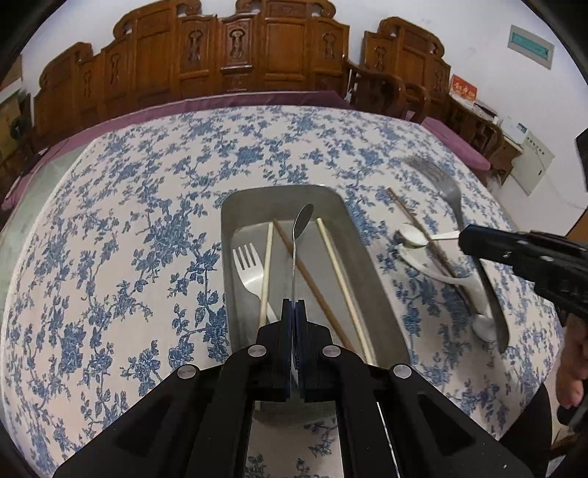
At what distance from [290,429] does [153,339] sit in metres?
0.15

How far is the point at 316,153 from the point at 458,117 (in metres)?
1.42

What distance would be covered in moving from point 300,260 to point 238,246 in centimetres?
6.9

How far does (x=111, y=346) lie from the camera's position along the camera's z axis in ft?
0.52

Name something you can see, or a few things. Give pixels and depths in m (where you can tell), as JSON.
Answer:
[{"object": "white fork", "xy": [248, 268], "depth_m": 0.216}, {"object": "grey tray", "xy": [350, 259], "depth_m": 0.224}, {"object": "metal spoon", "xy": [302, 220]}]

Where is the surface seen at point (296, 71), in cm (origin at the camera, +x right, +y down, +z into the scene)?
(1.2, -93.8, 91.8)

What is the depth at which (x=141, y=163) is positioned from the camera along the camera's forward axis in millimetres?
331

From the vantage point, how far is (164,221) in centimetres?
25.6

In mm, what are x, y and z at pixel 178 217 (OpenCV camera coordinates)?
(-149, -43, 263)

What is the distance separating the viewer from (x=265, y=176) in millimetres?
323

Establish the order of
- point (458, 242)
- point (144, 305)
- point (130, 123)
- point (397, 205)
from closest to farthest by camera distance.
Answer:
point (458, 242) → point (144, 305) → point (397, 205) → point (130, 123)

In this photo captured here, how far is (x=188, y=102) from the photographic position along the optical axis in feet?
2.71

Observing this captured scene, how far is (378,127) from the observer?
1.677ft

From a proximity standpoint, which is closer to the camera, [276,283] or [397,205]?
[276,283]

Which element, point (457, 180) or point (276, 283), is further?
point (457, 180)

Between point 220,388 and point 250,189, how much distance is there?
0.19 meters

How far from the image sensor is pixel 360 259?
0.20 metres

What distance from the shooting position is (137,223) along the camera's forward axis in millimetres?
248
